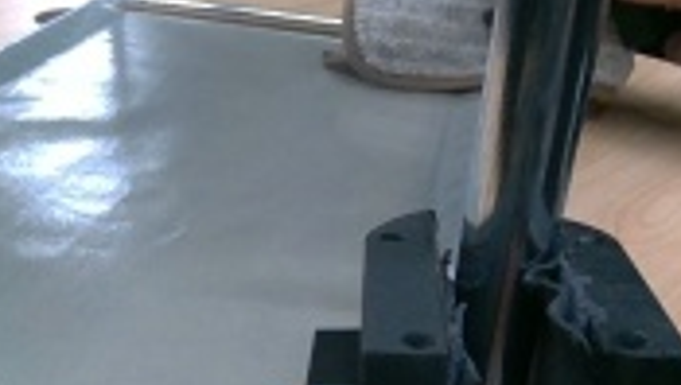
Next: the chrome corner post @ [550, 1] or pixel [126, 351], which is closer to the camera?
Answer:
The chrome corner post @ [550, 1].
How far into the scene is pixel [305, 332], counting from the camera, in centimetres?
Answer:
Around 27.0 centimetres.
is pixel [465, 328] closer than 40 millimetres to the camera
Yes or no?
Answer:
No.
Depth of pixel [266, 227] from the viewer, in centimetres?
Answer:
Around 33.1 centimetres.
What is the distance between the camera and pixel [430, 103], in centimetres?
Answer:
Around 46.5 centimetres.
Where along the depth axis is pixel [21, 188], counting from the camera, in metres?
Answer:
Around 0.348 metres.
